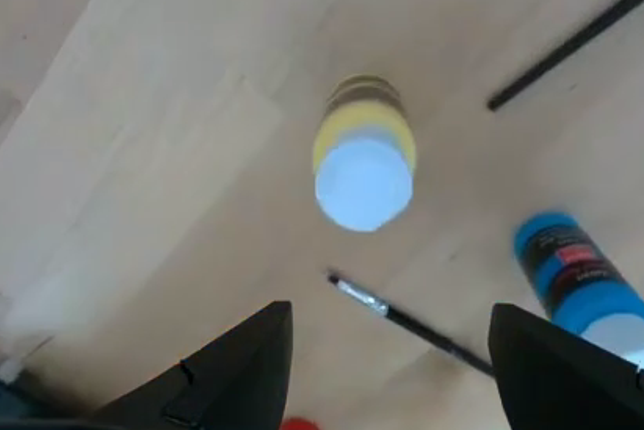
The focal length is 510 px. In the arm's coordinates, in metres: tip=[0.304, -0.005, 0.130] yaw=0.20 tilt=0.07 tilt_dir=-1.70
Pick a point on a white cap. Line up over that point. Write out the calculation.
White cap: at (362, 159)
Spot straight below the gripper: (372, 156)
Error right in the image ≈ -0.006 m
Error up in the image ≈ 0.026 m
Image right, in the arm's axes = (cos(yaw), sin(yaw)) = (cos(0.20), sin(0.20)) = (0.980, 0.199)
Image up, in the arm's axes = (-sin(yaw), cos(yaw)) = (-0.199, 0.980)
Move = error right × image right + error up × image up = -0.006 × (0.980, 0.199) + 0.026 × (-0.199, 0.980) = (-0.011, 0.024) m
Target = tip + move = (0.304, -0.005) + (-0.011, 0.024) = (0.293, 0.019) m
Distance to move = √((-0.011)² + 0.024²) = 0.026 m
Lined up already (within 0.02 m)? 0.026 ≥ 0.02, so no
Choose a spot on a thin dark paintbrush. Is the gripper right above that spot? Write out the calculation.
Thin dark paintbrush: at (409, 320)
Spot straight below the gripper: (372, 156)
Error right in the image ≈ 0.022 m
Error up in the image ≈ -0.092 m
Image right, in the arm's axes = (cos(yaw), sin(yaw)) = (cos(0.20), sin(0.20)) = (0.980, 0.199)
Image up, in the arm's axes = (-sin(yaw), cos(yaw)) = (-0.199, 0.980)
Move = error right × image right + error up × image up = 0.022 × (0.980, 0.199) + (-0.092) × (-0.199, 0.980) = (0.040, -0.086) m
Target = tip + move = (0.304, -0.005) + (0.040, -0.086) = (0.344, -0.091) m
Distance to move = √(0.040² + (-0.086)²) = 0.095 m
Lined up (within 0.02 m)? 0.095 ≥ 0.02, so no
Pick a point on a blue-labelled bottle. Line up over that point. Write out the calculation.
Blue-labelled bottle: at (586, 287)
Spot straight below the gripper: (372, 156)
Error right in the image ≈ 0.079 m
Error up in the image ≈ -0.033 m
Image right, in the arm's axes = (cos(yaw), sin(yaw)) = (cos(0.20), sin(0.20)) = (0.980, 0.199)
Image up, in the arm's axes = (-sin(yaw), cos(yaw)) = (-0.199, 0.980)
Move = error right × image right + error up × image up = 0.079 × (0.980, 0.199) + (-0.033) × (-0.199, 0.980) = (0.084, -0.017) m
Target = tip + move = (0.304, -0.005) + (0.084, -0.017) = (0.388, -0.022) m
Distance to move = √(0.084² + (-0.017)²) = 0.086 m
Lined up already (within 0.02 m)? 0.086 ≥ 0.02, so no
